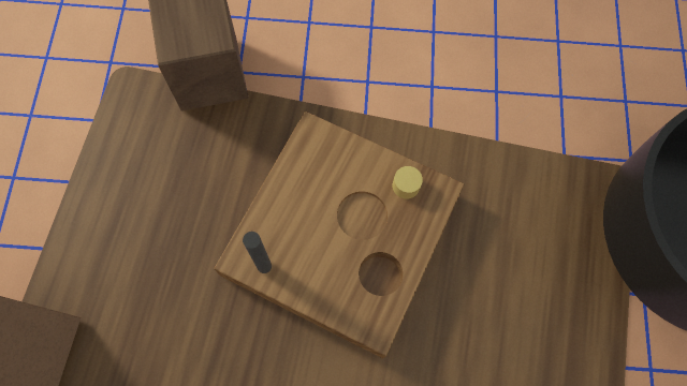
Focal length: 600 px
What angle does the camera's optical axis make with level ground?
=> 71°.
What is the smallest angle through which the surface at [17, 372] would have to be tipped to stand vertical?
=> 21°.
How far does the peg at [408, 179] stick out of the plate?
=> 1.1 cm.
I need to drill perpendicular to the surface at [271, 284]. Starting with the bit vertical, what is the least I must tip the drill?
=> 0°.
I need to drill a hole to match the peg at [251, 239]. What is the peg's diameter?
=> 0.8 cm.
